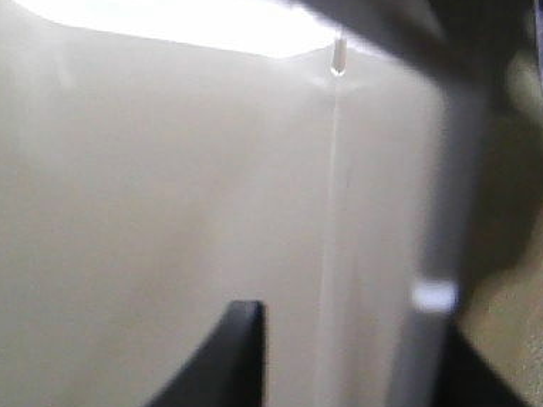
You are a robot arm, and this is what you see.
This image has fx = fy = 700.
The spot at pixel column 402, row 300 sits 10.6 cm from the camera.
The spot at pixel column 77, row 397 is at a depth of 23.9 cm.
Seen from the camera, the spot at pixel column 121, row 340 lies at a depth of 26.2 cm.
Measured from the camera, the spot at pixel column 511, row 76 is 52.5 cm away.
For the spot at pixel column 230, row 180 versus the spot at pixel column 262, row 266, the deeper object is the spot at pixel column 230, row 180.
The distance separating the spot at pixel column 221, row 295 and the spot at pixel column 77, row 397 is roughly 6.3 cm.
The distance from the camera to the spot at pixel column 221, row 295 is 27.5 cm.
